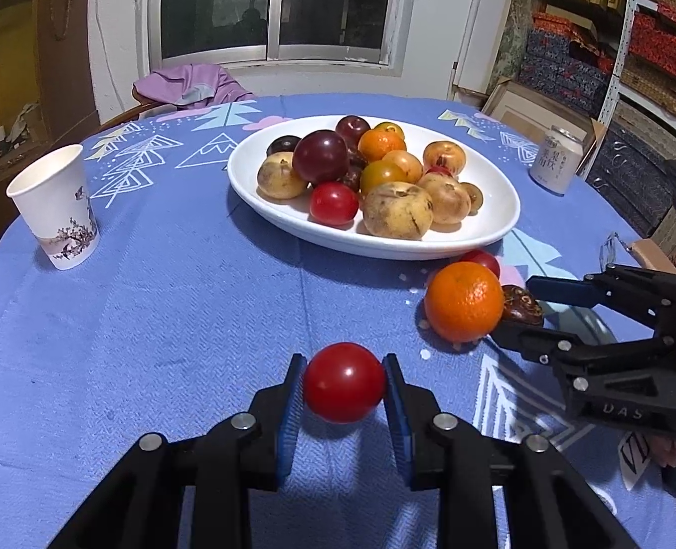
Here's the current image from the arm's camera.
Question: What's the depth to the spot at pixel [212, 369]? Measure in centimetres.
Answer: 14.4cm

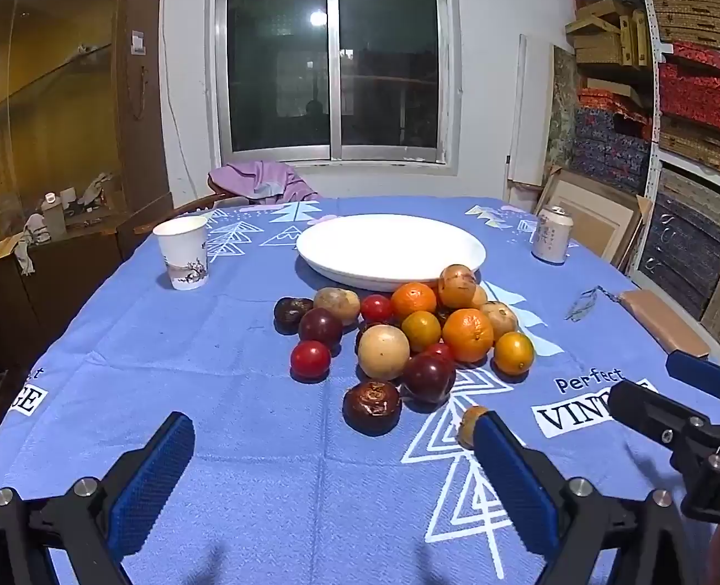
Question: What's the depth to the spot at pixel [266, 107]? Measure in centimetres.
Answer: 145.6cm

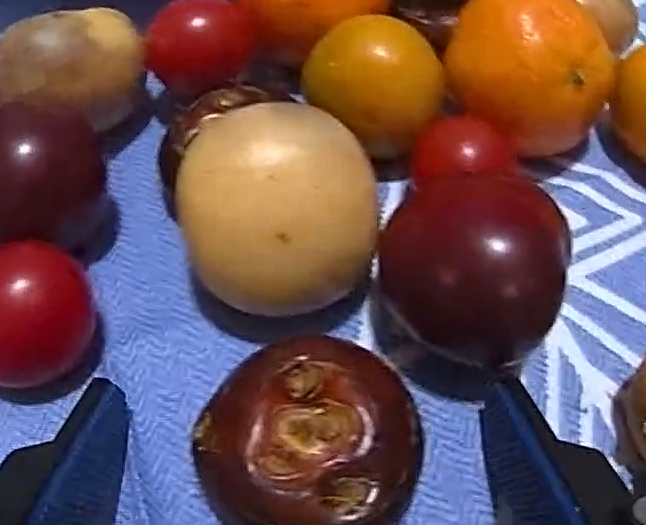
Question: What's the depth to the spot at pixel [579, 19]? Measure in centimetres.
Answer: 14.1cm

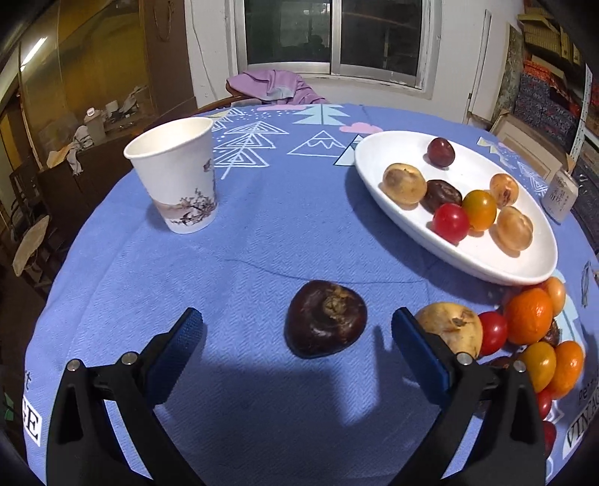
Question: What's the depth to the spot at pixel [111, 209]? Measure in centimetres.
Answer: 20.3cm

